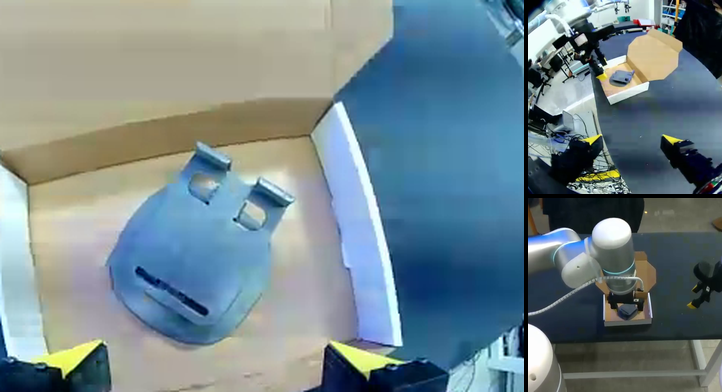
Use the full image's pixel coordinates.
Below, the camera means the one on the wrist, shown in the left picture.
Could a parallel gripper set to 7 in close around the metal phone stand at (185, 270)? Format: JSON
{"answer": true}

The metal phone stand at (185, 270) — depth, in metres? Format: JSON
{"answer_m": 0.15}

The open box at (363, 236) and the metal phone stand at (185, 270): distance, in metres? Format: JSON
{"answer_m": 0.09}

